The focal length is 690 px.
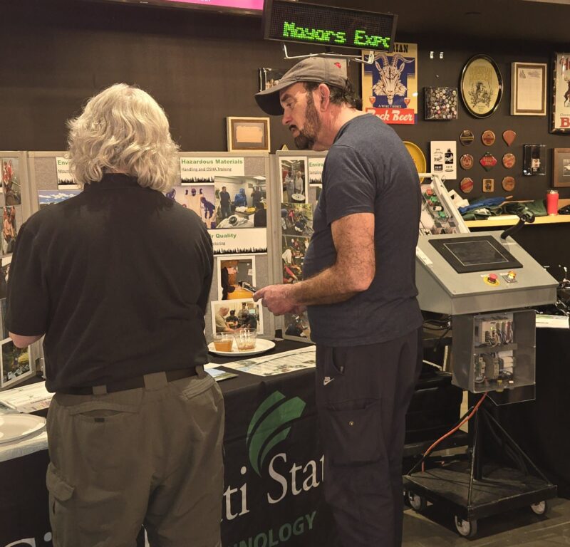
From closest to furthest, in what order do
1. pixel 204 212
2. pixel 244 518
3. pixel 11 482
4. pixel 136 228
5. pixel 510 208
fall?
1. pixel 136 228
2. pixel 11 482
3. pixel 244 518
4. pixel 204 212
5. pixel 510 208

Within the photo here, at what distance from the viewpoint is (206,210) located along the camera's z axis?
8.73 ft

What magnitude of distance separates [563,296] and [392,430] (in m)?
1.97

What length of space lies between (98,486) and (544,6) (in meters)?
4.41

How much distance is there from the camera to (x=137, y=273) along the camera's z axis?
1.42 meters

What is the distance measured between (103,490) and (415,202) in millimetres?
1110

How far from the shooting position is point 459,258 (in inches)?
106

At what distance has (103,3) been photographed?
405 centimetres

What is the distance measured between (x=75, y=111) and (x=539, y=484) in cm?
326

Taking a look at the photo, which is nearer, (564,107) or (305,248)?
(305,248)

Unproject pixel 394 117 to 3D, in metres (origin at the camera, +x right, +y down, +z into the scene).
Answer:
(0.84, -1.20, 5.31)

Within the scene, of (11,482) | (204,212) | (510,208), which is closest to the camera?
(11,482)

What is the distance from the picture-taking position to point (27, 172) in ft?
7.64

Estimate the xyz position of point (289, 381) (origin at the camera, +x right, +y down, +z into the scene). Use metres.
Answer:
(0.02, 0.36, 2.33)

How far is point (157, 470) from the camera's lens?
1495 mm

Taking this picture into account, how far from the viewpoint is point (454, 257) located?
269cm

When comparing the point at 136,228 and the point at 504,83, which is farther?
the point at 504,83

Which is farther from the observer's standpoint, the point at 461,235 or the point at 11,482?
the point at 461,235

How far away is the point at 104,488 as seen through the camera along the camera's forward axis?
1.45m

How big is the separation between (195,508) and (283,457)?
0.81m

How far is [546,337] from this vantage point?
301cm

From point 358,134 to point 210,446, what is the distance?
918 millimetres

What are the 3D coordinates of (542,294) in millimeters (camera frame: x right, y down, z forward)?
(995, 81, 2666)
